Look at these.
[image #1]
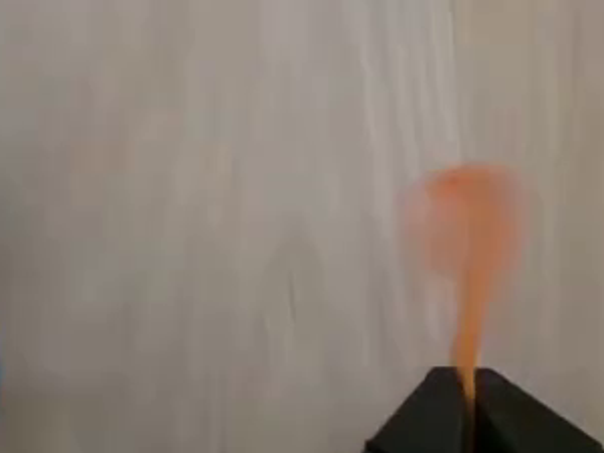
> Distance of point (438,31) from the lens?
around 0.146 metres
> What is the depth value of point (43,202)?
around 0.131 metres
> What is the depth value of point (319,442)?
around 0.111 metres
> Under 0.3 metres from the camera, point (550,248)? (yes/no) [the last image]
yes
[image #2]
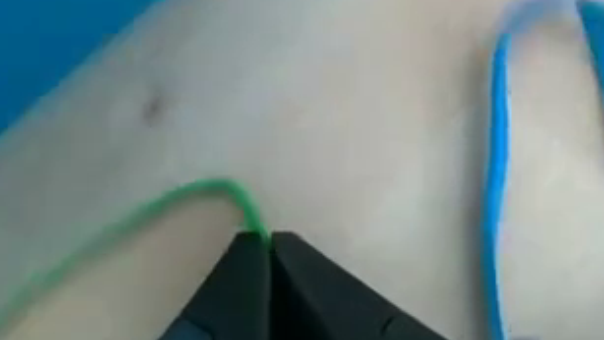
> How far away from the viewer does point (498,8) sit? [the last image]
around 0.125 metres
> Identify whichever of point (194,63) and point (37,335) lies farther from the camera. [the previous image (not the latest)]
point (194,63)
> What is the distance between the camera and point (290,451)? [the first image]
around 0.110 metres
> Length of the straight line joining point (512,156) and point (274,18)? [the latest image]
around 0.050 metres
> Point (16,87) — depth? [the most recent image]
around 0.103 metres
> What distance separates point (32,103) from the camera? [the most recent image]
around 0.109 metres
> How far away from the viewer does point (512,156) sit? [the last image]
around 0.121 metres
